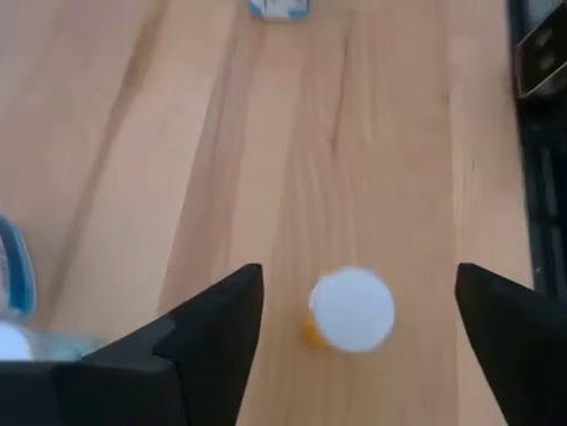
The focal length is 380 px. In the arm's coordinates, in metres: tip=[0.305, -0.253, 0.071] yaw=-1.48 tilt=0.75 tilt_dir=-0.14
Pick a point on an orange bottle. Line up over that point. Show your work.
Orange bottle: at (347, 310)
Spot straight below the gripper: (345, 291)
Error right in the picture ~ 0.000 m
Error up in the picture ~ -0.006 m
Picture right, in the arm's axes = (cos(yaw), sin(yaw)) = (cos(-1.48), sin(-1.48)) = (0.091, -0.996)
Picture up, in the arm's axes = (-sin(yaw), cos(yaw)) = (0.996, 0.091)
Move = error right * picture right + error up * picture up = 0.000 * (0.091, -0.996) + (-0.006) * (0.996, 0.091) = (-0.006, -0.001) m
Goal = tip + move = (0.305, -0.253) + (-0.006, -0.001) = (0.299, -0.254) m
Length of the move = sqrt((-0.006)**2 + (-0.001)**2) = 0.006 m
Already lined up (within 0.02 m)? 0.006 < 0.02, so yes
